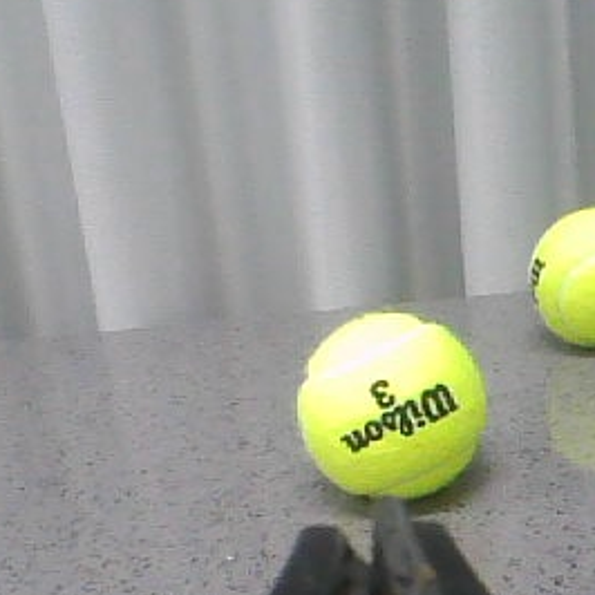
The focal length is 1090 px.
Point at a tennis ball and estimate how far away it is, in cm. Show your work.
Position in the image: (392, 405)
Edge pixels: (298, 405), (486, 405)
Apparent span = 486 − 298 = 188 px
Physical span ≈ 6.6 cm
Depth = focal length × physical span / apparent span = 1090 × 6.6 / 188 = 38.3 cm
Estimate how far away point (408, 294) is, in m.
0.695
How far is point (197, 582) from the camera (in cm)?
35.7
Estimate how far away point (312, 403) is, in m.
0.385
